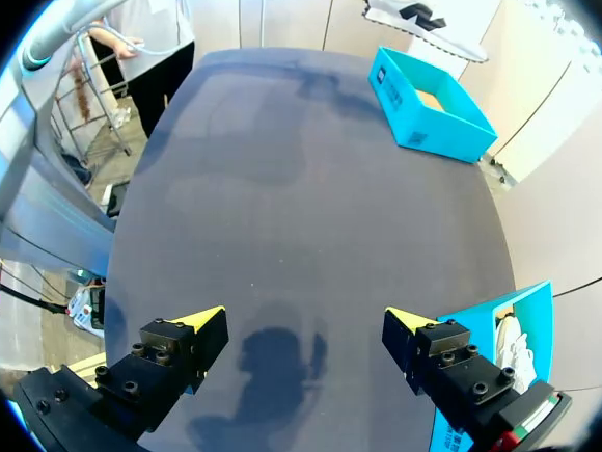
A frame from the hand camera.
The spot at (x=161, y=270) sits 0.323 meters from the camera.
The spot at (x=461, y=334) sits 0.062 meters from the camera.
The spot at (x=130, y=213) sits 0.358 meters from the camera.
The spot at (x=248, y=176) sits 0.412 meters from the camera.
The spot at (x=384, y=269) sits 0.360 meters from the camera.
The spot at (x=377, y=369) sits 0.289 meters from the camera.
